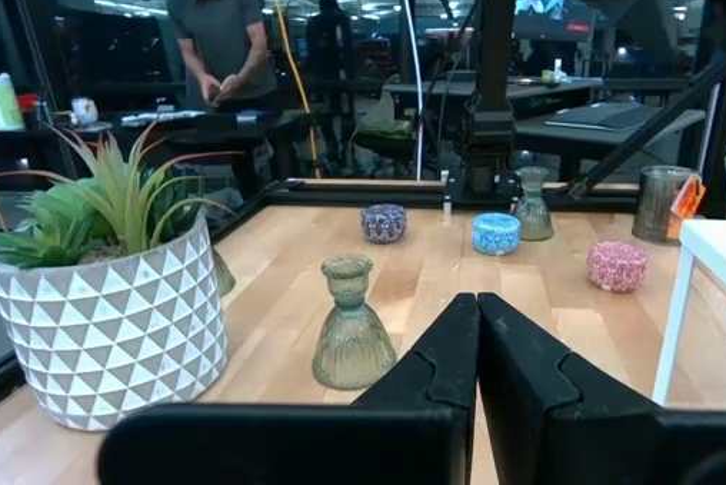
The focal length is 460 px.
distance from camera to the potted plant @ (100, 275)? Tell me briefly. Answer: Roughly 282 millimetres from the viewpoint.
Verify: width of the blue holder @ (493, 233) > 120 millimetres? Answer: No
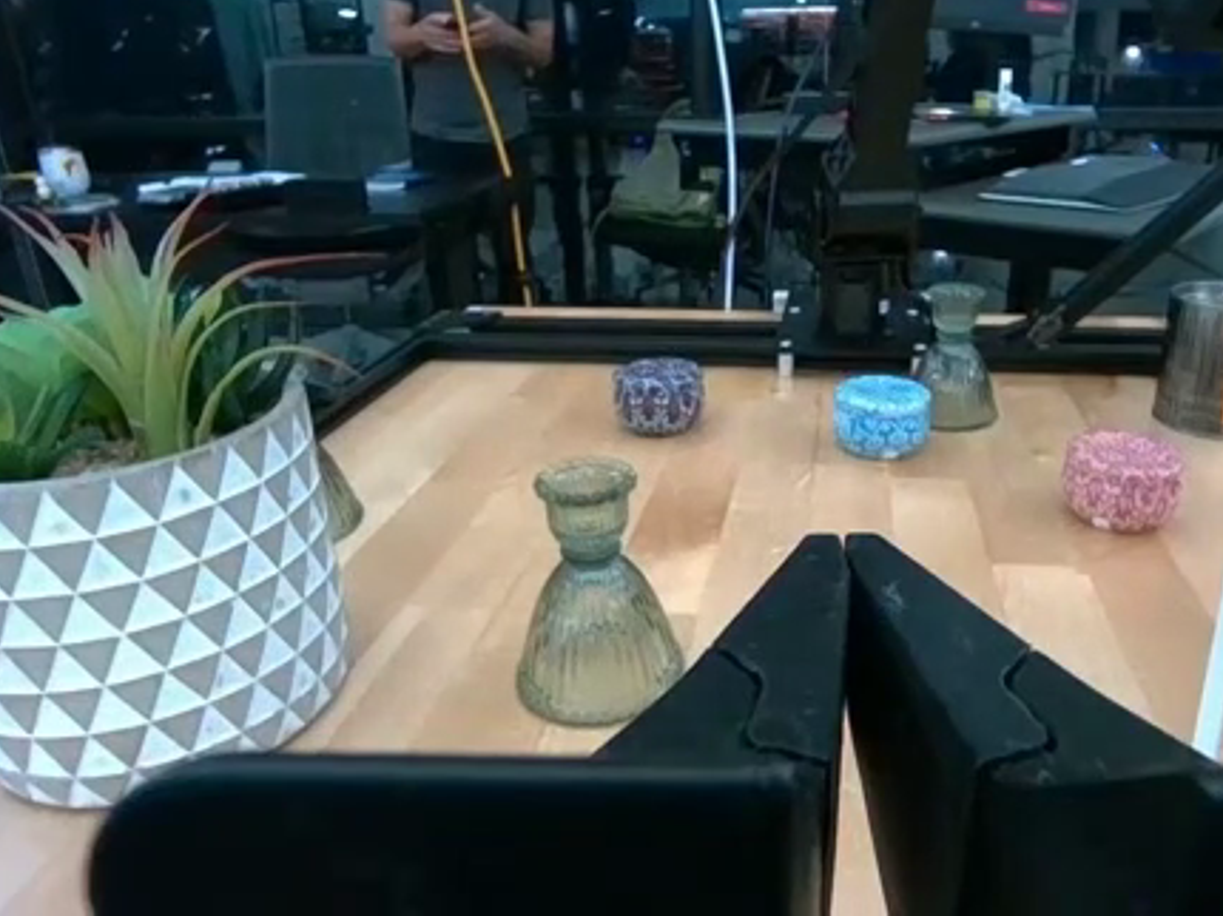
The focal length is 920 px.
distance from camera to the blue holder @ (885, 402)? Tell me briefly. Answer: Roughly 591 millimetres from the viewpoint.
